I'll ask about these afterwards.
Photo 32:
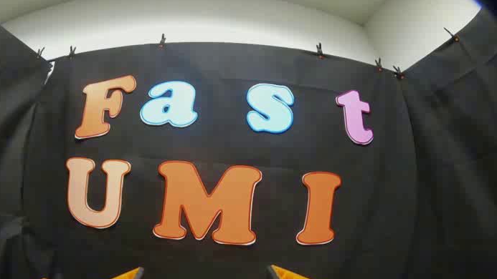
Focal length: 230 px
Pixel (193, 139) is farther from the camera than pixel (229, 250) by fourteen centimetres.
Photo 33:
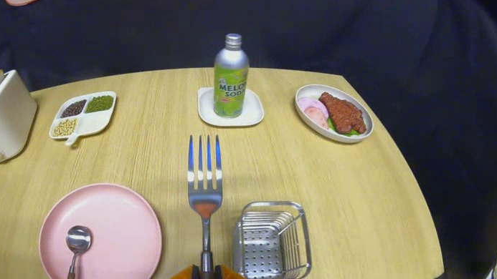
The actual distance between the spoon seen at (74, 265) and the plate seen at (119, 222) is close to eleven centimetres.
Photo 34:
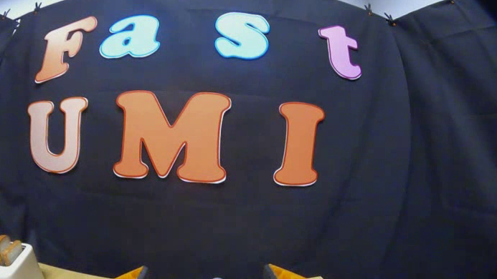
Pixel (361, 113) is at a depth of eighty-six centimetres.
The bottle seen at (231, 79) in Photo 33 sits forty-three centimetres from the camera.
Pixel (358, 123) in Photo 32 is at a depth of one hundred one centimetres.
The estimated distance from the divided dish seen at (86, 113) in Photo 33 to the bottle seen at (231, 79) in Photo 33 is thirty-six centimetres.
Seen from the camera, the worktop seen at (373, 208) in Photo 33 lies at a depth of thirty-eight centimetres.
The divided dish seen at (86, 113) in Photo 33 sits forty-seven centimetres from the camera.
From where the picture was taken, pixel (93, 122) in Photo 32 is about eighty-six centimetres away.
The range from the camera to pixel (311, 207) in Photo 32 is eighty-three centimetres.
